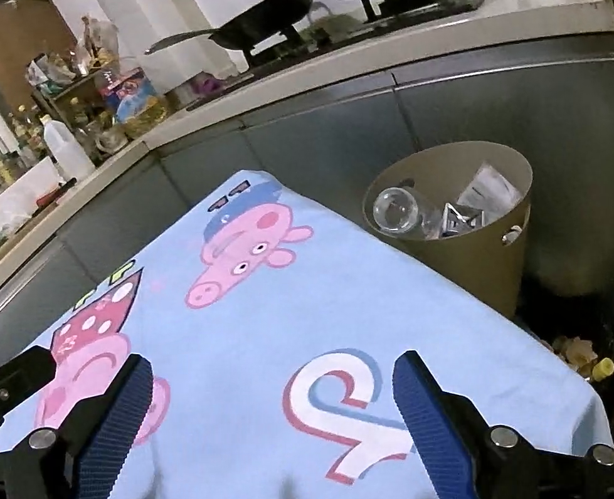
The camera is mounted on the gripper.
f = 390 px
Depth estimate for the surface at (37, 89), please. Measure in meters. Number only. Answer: 1.078
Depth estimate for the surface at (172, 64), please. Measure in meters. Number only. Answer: 1.294
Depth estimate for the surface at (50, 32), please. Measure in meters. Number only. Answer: 1.210
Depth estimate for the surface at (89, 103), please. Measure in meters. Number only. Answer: 1.217
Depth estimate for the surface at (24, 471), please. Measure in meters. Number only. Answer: 0.054
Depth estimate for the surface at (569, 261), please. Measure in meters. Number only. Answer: 0.561
